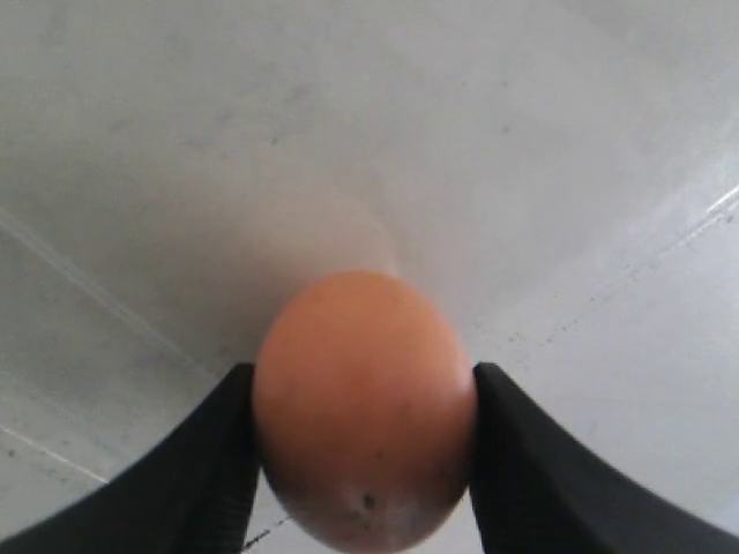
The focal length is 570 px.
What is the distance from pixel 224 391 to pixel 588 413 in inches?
4.30

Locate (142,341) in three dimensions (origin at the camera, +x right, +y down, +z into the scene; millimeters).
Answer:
(-46, 18, 116)

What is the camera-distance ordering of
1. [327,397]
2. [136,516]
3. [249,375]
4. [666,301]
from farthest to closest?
[666,301] > [249,375] > [327,397] > [136,516]

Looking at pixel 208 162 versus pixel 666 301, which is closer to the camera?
pixel 208 162

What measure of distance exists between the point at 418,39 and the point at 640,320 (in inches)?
3.84

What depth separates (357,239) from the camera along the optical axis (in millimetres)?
119

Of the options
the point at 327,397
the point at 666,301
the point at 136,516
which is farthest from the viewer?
the point at 666,301

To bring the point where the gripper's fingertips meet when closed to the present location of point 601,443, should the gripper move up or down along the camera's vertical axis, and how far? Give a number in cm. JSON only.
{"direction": "down", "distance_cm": 2.5}

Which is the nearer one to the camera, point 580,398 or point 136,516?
point 136,516

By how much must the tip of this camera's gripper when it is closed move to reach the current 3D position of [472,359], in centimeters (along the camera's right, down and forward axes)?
(2.7, -0.5, 2.3)

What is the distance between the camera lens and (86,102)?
95 millimetres

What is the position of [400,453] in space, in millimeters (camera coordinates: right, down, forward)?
(5, 31, 90)

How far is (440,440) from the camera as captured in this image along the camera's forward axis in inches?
3.64

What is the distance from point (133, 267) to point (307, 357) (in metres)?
0.040

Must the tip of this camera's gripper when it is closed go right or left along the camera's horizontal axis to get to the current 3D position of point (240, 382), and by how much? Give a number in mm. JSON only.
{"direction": "left", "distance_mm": 24}

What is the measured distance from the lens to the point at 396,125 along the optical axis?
0.363ft

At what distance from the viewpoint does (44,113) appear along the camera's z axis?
9.4 centimetres

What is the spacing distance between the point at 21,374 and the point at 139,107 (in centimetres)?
5.8

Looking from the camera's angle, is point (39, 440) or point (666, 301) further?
point (666, 301)

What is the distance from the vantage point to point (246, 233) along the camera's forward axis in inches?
4.40

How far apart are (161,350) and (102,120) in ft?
0.156

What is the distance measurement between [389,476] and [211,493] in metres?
0.027

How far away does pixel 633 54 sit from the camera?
0.117 metres

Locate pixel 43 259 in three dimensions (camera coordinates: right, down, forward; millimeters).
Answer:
(-58, 1, 104)

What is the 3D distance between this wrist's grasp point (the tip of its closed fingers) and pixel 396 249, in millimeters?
33

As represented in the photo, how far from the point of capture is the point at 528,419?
0.304 feet

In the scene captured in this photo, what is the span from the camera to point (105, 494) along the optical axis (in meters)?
0.075
